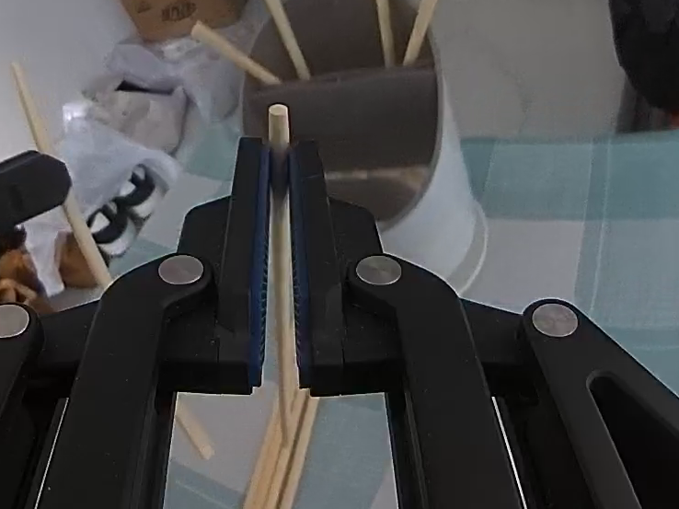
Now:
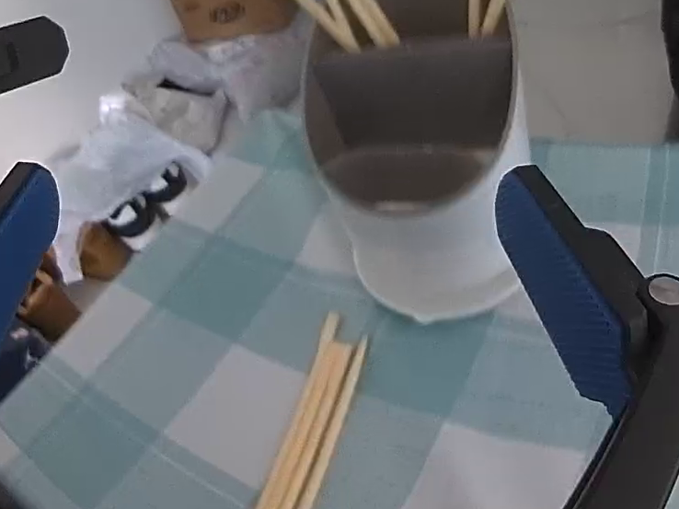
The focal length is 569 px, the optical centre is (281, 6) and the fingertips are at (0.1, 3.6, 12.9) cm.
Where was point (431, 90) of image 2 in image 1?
[359, 117]
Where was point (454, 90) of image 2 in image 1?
[384, 116]
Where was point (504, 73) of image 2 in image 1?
[430, 97]
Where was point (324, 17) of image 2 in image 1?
[247, 63]
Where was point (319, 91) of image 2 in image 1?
[256, 120]
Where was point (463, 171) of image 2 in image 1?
[392, 196]
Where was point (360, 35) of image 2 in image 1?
[287, 70]
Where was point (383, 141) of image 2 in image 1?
[318, 167]
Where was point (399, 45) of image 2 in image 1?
[326, 78]
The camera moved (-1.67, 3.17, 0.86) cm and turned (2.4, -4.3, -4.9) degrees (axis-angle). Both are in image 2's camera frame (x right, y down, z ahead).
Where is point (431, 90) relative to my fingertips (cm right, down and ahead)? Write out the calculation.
In image 1: (359, 117)
Lens distortion: small
With the camera's turn undone = (359, 117) rotated by (-2.4, 4.3, 4.9) degrees = (393, 152)
Disparity in y = 152 − 90 = 62 px
Pixels from centre = 152 − 6 = 146 px
Depth = (focal length × move down − pixels from centre × move ahead) / disparity = (569 × 3.17 − 146 × 0.86) / 62 = (1803.73 − 125.56) / 62 = 1678.17 / 62 = 27.1 cm
Right of the camera ≈ 7.4 cm
Down from the camera ≈ 4.1 cm
From the fingertips = (right, down, depth) − fingertips = (7.4, 4.1, 27.1) − (0.1, 3.6, 12.9) = (7.3, 0.5, 14.2) cm
Between the fingers? no
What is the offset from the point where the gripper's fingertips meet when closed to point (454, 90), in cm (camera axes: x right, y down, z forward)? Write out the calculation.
In image 1: (384, 116)
Lens distortion: small
With the camera's turn undone = (384, 116) rotated by (-2.4, 4.3, 4.9) degrees = (419, 153)
Disparity in y = 153 − 90 = 63 px
Pixels from centre = 153 − 6 = 147 px
Depth = (focal length × move down − pixels from centre × move ahead) / disparity = (569 × 3.17 − 147 × 0.86) / 63 = (1803.73 − 126.42) / 63 = 1677.31 / 63 = 26.6 cm
Right of the camera ≈ 8.4 cm
Down from the camera ≈ 4.1 cm
From the fingertips = (right, down, depth) − fingertips = (8.4, 4.1, 26.6) − (0.1, 3.6, 12.9) = (8.3, 0.5, 13.7) cm
Between the fingers? no
